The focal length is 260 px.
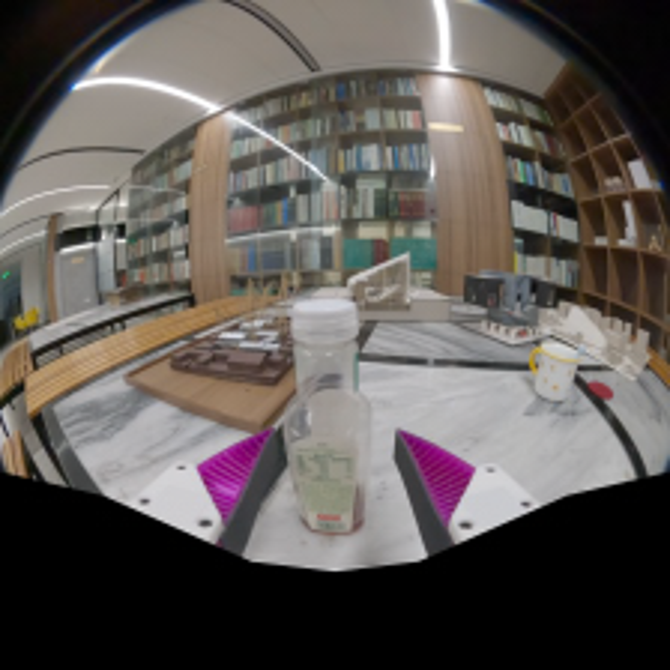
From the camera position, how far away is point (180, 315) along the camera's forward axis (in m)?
1.421

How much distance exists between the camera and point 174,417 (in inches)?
14.52

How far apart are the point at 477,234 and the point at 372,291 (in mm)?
1674

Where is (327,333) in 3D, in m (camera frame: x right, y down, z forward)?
(-0.005, 0.000, 0.150)

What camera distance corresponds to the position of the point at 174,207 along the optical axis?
2.826m

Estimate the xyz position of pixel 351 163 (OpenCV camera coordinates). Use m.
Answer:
(0.154, -1.644, 2.121)

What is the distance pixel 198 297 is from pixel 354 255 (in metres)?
2.079

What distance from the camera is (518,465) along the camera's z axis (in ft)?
0.777

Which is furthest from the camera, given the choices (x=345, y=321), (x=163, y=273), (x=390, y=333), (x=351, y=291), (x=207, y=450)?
(x=163, y=273)

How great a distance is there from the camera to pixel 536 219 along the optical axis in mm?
1743

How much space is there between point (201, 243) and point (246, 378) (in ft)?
9.922

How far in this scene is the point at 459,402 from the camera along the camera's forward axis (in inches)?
15.87

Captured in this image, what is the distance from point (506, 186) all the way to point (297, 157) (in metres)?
2.111

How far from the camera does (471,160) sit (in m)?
1.781

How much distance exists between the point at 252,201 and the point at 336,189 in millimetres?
975

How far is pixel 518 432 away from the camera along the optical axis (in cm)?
29.9

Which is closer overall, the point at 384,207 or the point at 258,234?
the point at 384,207

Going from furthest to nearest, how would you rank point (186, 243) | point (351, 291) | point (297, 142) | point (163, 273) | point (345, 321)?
point (163, 273) > point (186, 243) > point (297, 142) > point (351, 291) > point (345, 321)

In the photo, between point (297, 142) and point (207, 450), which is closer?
point (207, 450)

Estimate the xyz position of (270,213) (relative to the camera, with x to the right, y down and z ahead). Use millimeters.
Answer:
(-682, -1268, 2495)

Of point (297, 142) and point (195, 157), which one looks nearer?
point (297, 142)

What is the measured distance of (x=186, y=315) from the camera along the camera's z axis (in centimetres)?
138.3

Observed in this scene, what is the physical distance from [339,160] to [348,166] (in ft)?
0.380
